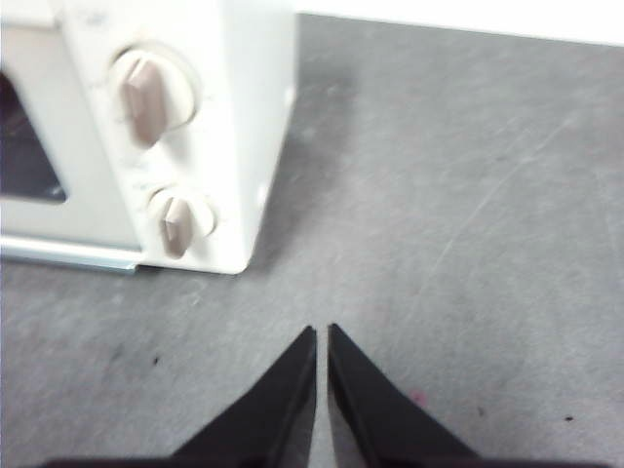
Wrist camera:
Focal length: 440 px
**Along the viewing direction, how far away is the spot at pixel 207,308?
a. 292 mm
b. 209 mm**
a.

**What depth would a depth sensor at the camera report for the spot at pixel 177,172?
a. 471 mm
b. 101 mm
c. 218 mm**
c.

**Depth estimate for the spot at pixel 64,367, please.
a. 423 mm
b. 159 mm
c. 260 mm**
c.

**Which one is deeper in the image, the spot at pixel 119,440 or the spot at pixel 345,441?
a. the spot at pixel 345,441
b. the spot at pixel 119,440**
b.

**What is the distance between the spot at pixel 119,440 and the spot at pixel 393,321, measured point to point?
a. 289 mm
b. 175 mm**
b.

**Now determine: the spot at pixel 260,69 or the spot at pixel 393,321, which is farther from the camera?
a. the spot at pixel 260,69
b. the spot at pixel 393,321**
b.

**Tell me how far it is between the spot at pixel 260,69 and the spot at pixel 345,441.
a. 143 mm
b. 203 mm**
b.

